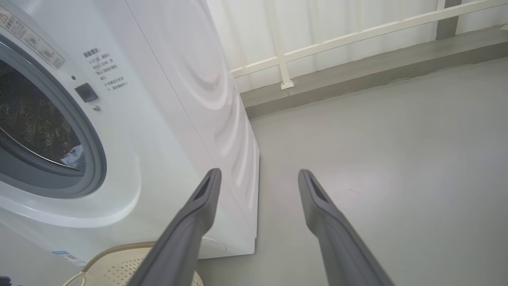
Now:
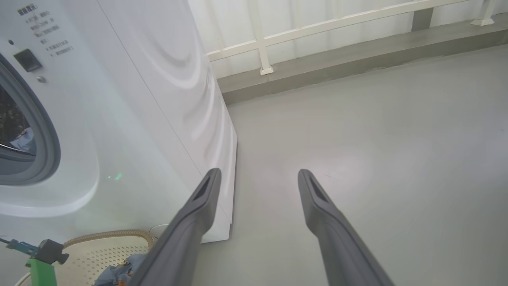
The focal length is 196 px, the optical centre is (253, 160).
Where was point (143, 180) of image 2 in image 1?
[179, 196]
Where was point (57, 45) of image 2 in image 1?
[114, 81]
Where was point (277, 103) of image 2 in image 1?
[298, 116]
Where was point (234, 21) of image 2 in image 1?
[256, 40]
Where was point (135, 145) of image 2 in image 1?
[174, 165]
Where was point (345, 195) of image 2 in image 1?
[372, 211]
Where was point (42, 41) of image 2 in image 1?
[101, 78]
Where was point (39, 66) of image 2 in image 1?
[96, 97]
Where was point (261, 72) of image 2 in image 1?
[281, 86]
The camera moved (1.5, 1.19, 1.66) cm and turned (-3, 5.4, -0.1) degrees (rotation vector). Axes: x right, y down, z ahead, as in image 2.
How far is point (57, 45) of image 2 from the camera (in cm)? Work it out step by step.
Same point in image 1: (114, 81)
Lens distortion: too large to triangulate
Depth by eye ≈ 18.7 cm
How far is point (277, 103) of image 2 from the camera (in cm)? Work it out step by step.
Same point in image 1: (298, 116)
Lens distortion: small
With the camera's turn undone = (298, 116) rotated by (3, -5.4, 0.1) degrees = (279, 106)
Disparity in y = 106 - 103 = 3 px, too small to triangulate
Depth by eye ≈ 95.7 cm
